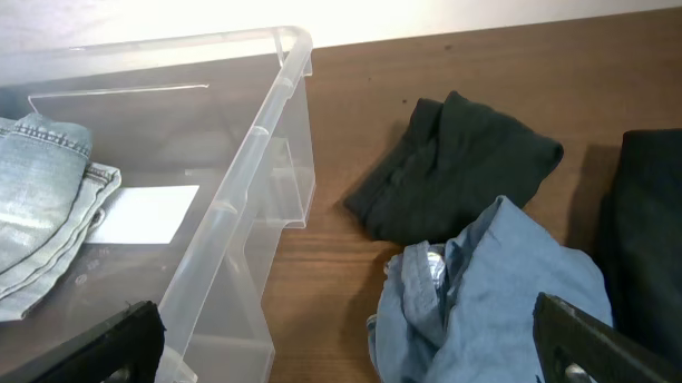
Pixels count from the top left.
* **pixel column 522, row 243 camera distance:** 0.199 meters
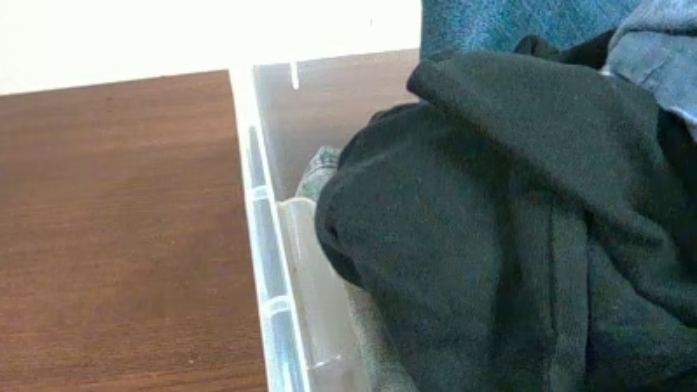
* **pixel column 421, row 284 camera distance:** 0.141 meters
